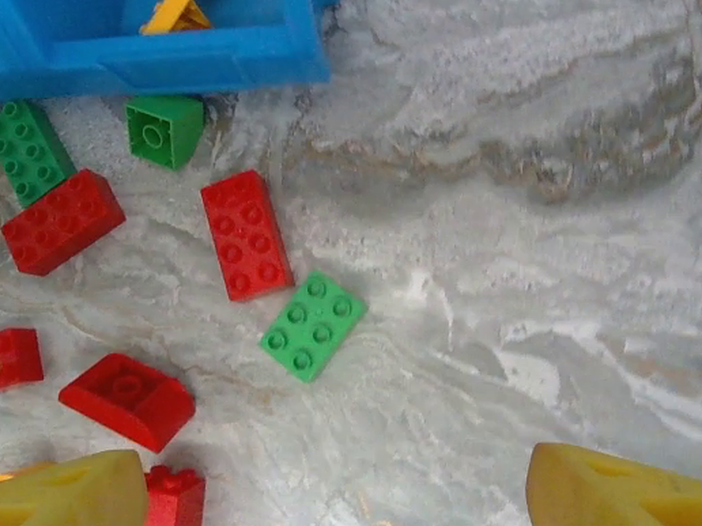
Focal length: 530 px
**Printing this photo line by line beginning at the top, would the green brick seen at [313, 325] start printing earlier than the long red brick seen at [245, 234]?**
no

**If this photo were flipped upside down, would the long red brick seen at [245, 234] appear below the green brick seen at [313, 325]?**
yes

